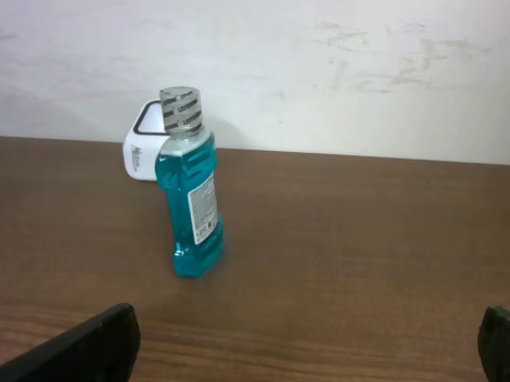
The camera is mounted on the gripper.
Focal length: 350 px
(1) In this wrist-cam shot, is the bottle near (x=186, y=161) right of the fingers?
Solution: No
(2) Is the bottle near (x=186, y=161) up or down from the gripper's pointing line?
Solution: Down
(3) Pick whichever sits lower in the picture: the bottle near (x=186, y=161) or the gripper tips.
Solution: The gripper tips
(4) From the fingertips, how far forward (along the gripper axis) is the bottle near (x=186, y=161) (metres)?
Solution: 0.200 m
